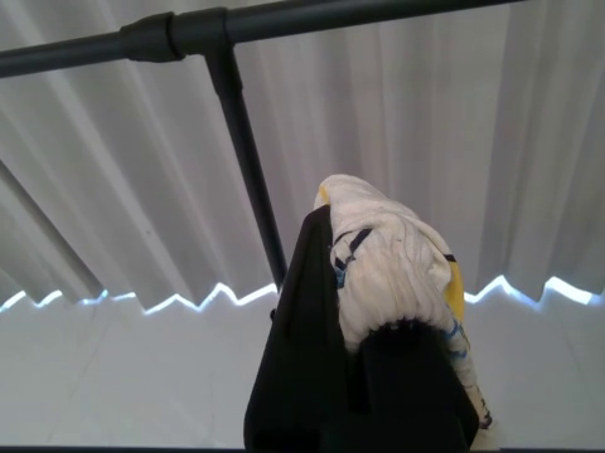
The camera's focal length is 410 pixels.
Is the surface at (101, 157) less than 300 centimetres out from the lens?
yes

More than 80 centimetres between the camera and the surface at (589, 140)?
yes

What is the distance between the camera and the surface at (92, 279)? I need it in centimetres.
154.2 centimetres

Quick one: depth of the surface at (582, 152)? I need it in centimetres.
98.3 centimetres

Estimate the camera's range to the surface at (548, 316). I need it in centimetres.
126.2 centimetres

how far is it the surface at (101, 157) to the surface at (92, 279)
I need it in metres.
0.645 metres

